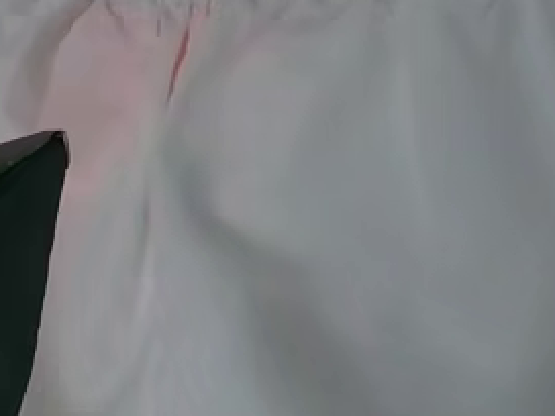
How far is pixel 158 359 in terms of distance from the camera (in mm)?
209

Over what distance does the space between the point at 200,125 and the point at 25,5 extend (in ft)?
0.290

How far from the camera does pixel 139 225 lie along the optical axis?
0.740ft

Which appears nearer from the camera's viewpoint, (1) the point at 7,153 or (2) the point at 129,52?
(1) the point at 7,153

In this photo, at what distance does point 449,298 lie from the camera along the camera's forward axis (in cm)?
18.9

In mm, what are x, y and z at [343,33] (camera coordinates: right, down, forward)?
(19, -50, 225)

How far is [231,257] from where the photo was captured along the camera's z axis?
21.1cm

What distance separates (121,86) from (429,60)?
101 millimetres

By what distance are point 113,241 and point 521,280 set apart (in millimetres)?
112

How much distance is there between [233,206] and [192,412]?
53 millimetres

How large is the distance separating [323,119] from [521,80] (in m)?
0.052

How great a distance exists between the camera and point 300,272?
204 millimetres

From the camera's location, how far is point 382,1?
22.3 cm

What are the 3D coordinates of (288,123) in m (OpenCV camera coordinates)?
(0.003, -0.023, 0.220)

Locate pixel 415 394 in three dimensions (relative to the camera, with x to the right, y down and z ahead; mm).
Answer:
(31, 41, 186)

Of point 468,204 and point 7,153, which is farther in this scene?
point 468,204

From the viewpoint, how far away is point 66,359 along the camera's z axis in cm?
22.9

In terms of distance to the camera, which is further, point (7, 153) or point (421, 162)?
point (421, 162)

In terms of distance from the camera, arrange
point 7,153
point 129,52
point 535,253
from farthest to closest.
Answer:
point 129,52 → point 535,253 → point 7,153

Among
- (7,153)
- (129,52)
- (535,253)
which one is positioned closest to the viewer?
(7,153)

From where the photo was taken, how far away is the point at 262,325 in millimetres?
203

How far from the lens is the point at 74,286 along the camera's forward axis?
0.235 meters

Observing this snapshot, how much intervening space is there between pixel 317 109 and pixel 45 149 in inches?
5.06
